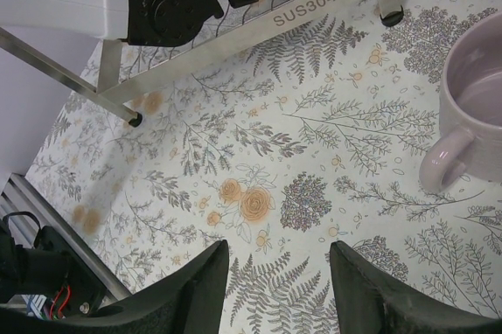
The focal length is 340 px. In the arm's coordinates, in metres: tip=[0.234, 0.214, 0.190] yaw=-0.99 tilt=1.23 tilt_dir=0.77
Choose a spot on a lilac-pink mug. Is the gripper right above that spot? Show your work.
Lilac-pink mug: pixel (498, 92)
Spot straight below the gripper: (378, 281)
Error right in the picture ≈ 0.117 m
Error up in the picture ≈ 0.154 m
Picture right, in the arm's axes = (cos(yaw), sin(yaw)) = (cos(-0.99), sin(-0.99)) = (0.549, -0.836)
Picture up, in the arm's axes = (-sin(yaw), cos(yaw)) = (0.836, 0.549)
Move = error right * picture right + error up * picture up = 0.117 * (0.549, -0.836) + 0.154 * (0.836, 0.549) = (0.193, -0.013) m
Target = tip + move = (0.234, 0.214) + (0.193, -0.013) = (0.427, 0.201) m
Distance to move = sqrt(0.193^2 + (-0.013)^2) = 0.193 m
Lined up (within 0.02 m)? 0.193 >= 0.02, so no
